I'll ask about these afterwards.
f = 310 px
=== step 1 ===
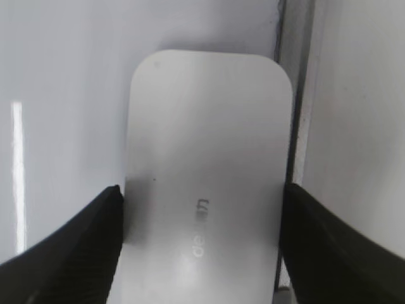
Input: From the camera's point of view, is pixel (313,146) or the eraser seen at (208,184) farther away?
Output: pixel (313,146)
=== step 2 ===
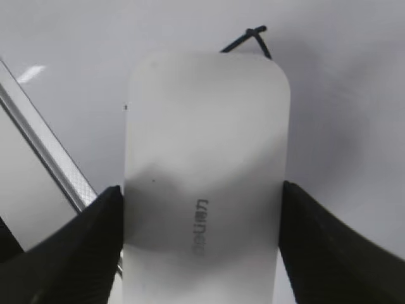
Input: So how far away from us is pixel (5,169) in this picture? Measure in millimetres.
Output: 250mm
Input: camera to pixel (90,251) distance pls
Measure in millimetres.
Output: 82mm
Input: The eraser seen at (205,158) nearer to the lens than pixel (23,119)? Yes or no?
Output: yes
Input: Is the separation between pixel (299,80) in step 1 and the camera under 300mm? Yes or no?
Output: yes
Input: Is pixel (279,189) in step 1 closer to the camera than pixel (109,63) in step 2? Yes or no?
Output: yes
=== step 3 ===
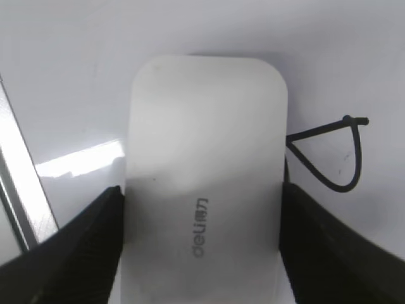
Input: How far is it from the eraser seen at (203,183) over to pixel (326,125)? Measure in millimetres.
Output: 84mm
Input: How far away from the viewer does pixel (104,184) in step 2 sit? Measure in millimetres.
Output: 239mm
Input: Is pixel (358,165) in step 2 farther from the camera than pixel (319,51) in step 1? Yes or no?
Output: yes
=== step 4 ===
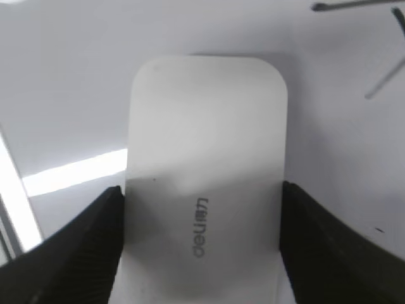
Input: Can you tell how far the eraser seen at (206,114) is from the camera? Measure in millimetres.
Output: 111mm
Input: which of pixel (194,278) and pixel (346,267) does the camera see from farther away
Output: pixel (194,278)
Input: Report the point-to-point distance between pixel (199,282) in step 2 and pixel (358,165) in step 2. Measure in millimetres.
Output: 156mm
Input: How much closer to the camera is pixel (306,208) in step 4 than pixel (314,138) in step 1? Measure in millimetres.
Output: 64mm
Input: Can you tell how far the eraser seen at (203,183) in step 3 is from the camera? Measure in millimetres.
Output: 110mm
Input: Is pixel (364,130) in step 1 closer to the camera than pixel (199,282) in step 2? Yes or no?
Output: no
